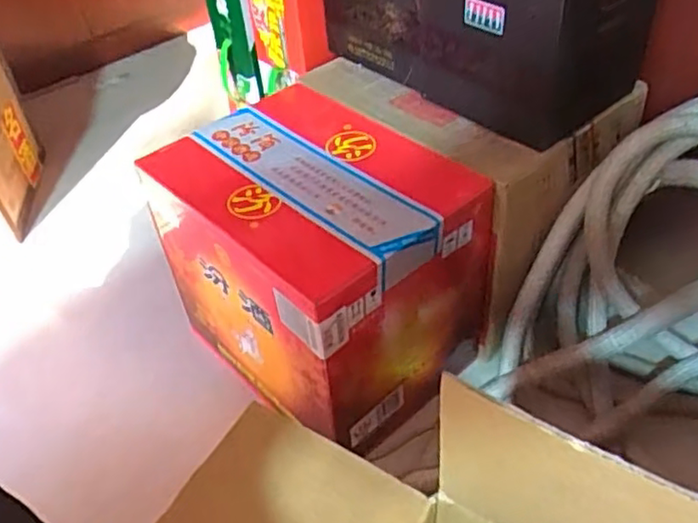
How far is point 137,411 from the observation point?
2.609ft

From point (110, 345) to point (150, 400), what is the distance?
0.504 ft

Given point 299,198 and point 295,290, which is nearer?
point 295,290

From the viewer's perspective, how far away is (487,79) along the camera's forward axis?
28.49 inches

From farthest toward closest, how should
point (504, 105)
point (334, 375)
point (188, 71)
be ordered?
point (188, 71) → point (504, 105) → point (334, 375)

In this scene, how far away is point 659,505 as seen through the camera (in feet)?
0.969

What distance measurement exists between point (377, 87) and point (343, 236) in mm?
276

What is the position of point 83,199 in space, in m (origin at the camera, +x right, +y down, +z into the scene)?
(-0.469, -0.109, 1.162)

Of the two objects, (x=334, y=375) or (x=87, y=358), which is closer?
(x=334, y=375)

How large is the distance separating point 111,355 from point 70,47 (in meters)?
0.825

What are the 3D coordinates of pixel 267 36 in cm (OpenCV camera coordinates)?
(-11.6, -31.9, 93.2)

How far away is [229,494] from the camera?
428mm

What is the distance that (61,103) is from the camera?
1.458m

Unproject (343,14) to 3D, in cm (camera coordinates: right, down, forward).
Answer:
(-0.7, -31.1, 82.3)

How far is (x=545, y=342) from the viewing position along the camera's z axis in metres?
0.788

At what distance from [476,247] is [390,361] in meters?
0.155

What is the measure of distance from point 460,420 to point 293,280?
0.264 metres

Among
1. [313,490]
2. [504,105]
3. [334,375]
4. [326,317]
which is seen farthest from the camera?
[504,105]

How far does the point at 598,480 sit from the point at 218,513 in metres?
0.238

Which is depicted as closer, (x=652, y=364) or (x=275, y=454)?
(x=275, y=454)

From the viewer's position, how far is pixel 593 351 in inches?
27.63

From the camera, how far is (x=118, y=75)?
148.5 centimetres

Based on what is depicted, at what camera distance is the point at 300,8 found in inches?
33.91
